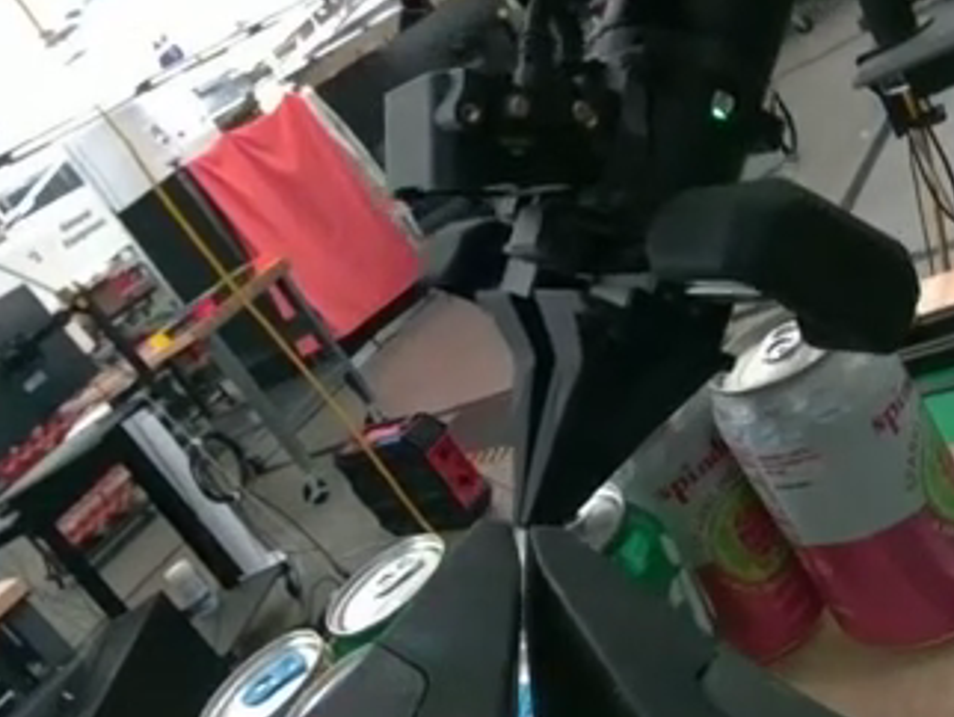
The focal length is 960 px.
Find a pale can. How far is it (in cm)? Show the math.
Location: (822, 416)
Edges: (787, 529), (941, 435)
Size in pixels = sqrt((941 - 787)^2 + (529 - 435)^2) = 180 px
True size ≈ 6.1 cm
Distance = focal length * true size / size in pixels = 960 * 6.1 / 180 = 32.5 cm
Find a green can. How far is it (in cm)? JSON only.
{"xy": [368, 597], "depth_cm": 35.8}
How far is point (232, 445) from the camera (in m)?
3.784
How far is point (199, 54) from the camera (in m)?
4.786
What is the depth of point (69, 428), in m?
3.259
